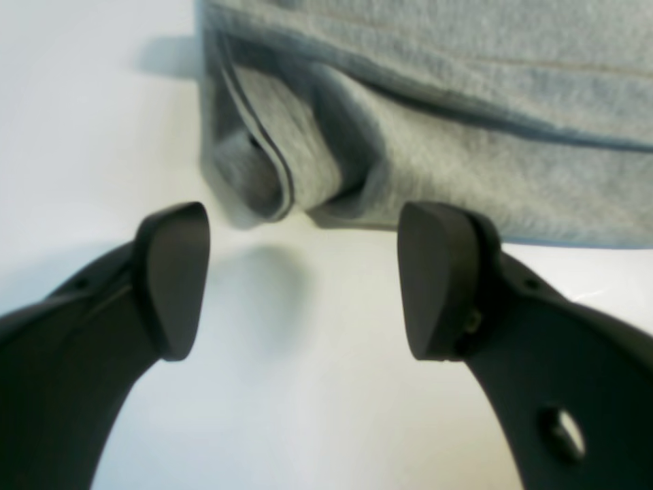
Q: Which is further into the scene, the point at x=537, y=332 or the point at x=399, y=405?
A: Of the point at x=537, y=332 and the point at x=399, y=405, the more remote from the camera is the point at x=399, y=405.
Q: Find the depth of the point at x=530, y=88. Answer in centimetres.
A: The distance between the lens and the point at x=530, y=88 is 17 cm.
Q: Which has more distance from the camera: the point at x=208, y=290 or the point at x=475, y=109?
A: Between the point at x=475, y=109 and the point at x=208, y=290, the greater distance from the camera belongs to the point at x=475, y=109.
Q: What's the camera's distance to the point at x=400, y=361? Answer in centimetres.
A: The camera is separated from the point at x=400, y=361 by 14 cm.
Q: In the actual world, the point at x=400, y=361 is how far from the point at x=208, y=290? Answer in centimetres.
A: The Euclidean distance from the point at x=400, y=361 to the point at x=208, y=290 measures 8 cm.
